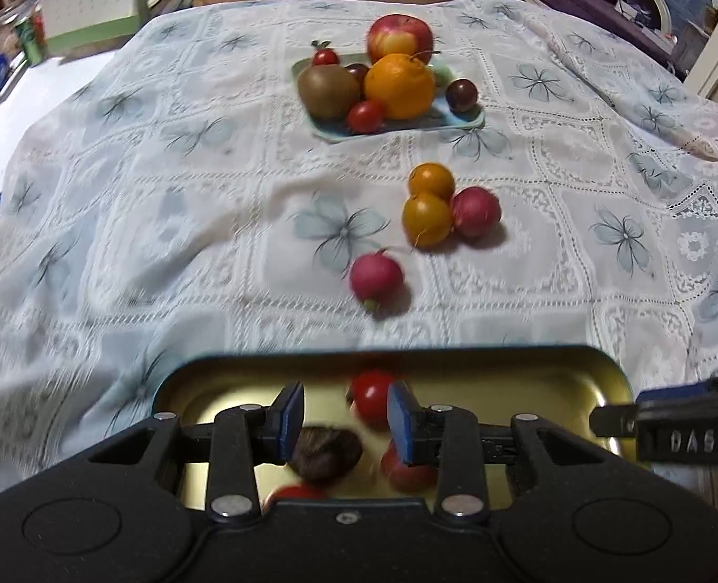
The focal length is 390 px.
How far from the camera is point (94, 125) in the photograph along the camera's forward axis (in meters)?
0.38

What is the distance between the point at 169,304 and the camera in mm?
244

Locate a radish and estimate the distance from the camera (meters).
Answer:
(377, 278), 0.249 meters

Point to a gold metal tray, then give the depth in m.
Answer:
(529,382), 0.250 m

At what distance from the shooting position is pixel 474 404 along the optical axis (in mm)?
240

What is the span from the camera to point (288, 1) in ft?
1.81

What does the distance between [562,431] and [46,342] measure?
0.31 metres

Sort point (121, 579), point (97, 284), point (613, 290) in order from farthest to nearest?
point (613, 290) > point (97, 284) > point (121, 579)

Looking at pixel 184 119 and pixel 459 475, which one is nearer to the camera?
pixel 459 475

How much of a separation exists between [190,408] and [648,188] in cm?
53.1

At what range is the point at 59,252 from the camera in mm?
265

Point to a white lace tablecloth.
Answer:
[188,219]

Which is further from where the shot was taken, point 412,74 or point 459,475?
point 412,74

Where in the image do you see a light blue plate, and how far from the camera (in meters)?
(413, 123), 0.367 meters

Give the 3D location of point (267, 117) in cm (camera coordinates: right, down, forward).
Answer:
(-8.8, -17.0, 34.6)

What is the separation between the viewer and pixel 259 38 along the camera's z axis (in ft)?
1.49

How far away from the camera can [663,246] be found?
329 mm

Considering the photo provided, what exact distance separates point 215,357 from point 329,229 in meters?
0.13

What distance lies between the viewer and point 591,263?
0.963 ft

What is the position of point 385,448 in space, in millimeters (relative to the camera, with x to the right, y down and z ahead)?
(16, 94, 220)

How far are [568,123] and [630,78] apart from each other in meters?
0.32
